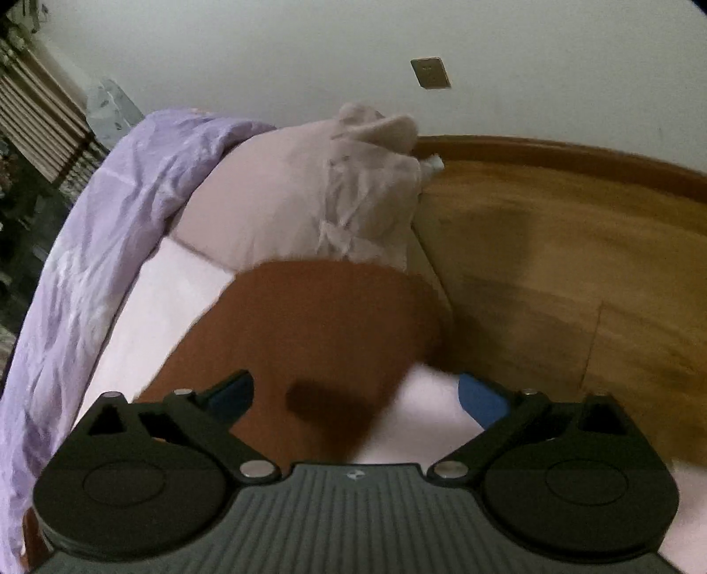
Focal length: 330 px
What distance separates the surface at column 227, row 182 from the camera?
A: 1.774 meters
B: 0.548 meters
C: 0.986 meters
D: 0.305 meters

D

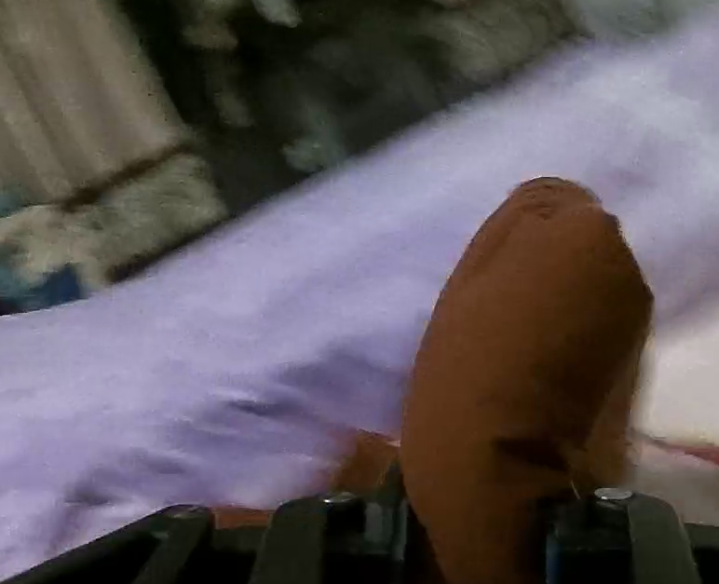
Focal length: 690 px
What distance separates the surface at column 642, row 521 from the camera?
A: 0.044 meters
B: 0.085 meters

B

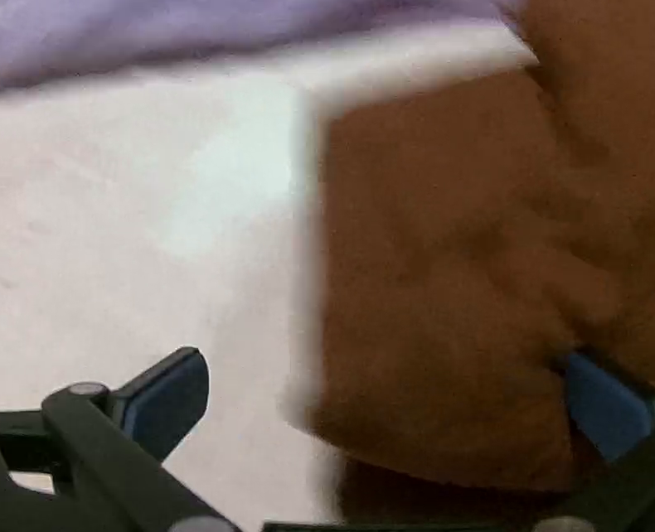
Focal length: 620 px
What distance separates the surface at column 88, row 275 from the camera?
A: 0.299 meters
B: 0.585 meters

A

